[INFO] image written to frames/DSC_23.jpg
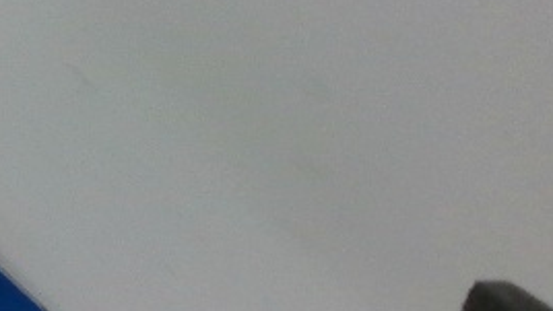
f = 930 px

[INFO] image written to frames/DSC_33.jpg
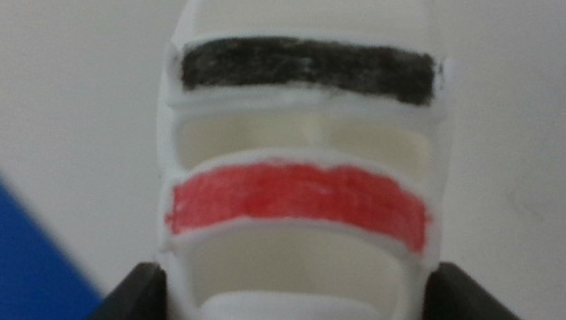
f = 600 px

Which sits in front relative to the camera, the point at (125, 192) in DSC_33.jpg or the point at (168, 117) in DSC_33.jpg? point at (168, 117) in DSC_33.jpg
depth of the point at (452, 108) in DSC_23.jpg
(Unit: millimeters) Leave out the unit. 444
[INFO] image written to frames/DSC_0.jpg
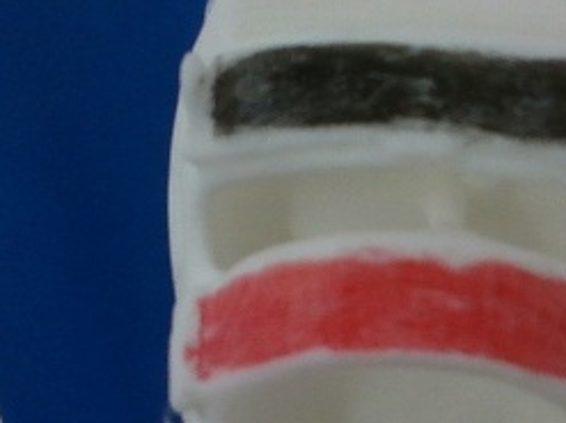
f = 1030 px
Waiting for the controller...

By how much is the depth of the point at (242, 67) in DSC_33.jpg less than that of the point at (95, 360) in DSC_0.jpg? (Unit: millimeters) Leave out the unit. 113
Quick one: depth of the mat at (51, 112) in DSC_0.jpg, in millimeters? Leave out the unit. 201
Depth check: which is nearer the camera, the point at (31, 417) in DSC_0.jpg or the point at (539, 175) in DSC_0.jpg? point at (539, 175) in DSC_0.jpg
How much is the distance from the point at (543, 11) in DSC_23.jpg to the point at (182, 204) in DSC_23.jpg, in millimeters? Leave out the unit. 209
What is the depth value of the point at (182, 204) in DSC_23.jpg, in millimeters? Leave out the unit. 391
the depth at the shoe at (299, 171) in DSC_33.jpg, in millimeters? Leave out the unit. 87
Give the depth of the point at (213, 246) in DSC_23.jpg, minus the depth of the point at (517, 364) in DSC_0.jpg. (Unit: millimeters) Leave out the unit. 304
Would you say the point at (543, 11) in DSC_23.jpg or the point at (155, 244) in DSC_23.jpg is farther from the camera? point at (543, 11) in DSC_23.jpg
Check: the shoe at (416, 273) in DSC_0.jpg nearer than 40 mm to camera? No
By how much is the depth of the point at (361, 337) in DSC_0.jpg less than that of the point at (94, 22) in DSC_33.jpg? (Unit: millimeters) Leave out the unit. 107
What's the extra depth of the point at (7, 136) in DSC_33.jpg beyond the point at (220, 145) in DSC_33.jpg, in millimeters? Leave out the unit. 102
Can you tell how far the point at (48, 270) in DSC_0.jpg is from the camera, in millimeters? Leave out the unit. 202
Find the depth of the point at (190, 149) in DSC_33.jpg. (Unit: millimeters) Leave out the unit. 95
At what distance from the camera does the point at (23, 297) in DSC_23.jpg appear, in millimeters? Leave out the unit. 358
